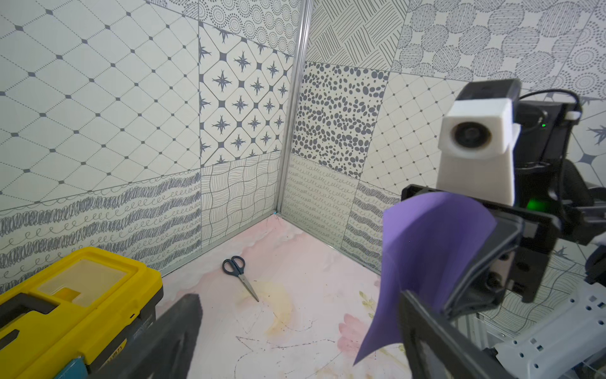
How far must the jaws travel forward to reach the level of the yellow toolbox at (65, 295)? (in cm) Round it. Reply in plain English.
The axial distance from the jaws to the yellow toolbox at (65, 295) is 16 cm.
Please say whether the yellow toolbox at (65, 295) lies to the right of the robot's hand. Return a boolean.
False
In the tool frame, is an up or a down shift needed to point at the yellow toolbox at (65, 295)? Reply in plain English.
To aim directly at the yellow toolbox at (65, 295), the end effector must shift, in its own frame, down.
